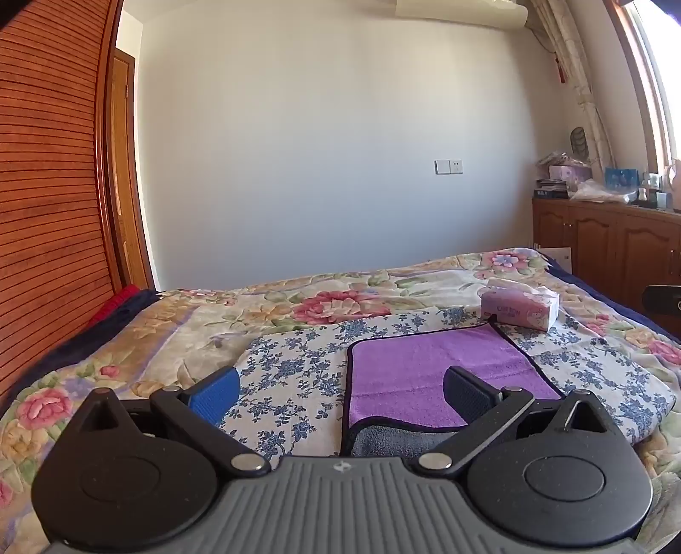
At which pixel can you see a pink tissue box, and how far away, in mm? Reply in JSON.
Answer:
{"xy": [522, 307], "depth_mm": 546}

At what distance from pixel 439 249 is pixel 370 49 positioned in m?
1.33

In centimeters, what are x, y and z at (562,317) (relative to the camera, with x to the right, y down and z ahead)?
(46.2, 4.8, 55.6)

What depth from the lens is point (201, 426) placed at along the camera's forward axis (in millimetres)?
71

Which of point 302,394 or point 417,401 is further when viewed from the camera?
point 302,394

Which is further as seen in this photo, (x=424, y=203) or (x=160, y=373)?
(x=424, y=203)

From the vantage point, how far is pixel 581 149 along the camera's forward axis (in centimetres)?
149.4

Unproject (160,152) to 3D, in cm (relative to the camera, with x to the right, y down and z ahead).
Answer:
(-116.9, -90.8, 162.0)

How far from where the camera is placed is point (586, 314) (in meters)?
0.59

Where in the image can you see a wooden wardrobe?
(47,212)

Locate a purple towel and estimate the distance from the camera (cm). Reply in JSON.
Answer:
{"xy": [429, 367], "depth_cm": 46.9}

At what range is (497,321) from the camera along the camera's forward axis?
1.968 feet

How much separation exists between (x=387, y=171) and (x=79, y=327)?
1.66 meters

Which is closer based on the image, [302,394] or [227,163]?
[302,394]

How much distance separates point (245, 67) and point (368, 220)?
1.24m

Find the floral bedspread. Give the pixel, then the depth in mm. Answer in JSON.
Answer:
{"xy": [297, 298], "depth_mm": 967}

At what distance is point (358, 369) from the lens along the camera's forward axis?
1.620 ft

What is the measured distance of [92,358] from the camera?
0.53m

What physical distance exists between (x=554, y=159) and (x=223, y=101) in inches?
80.15

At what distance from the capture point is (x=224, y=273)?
1.87 metres

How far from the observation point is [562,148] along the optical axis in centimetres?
162.7

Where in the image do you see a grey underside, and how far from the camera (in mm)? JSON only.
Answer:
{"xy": [392, 441], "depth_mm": 294}
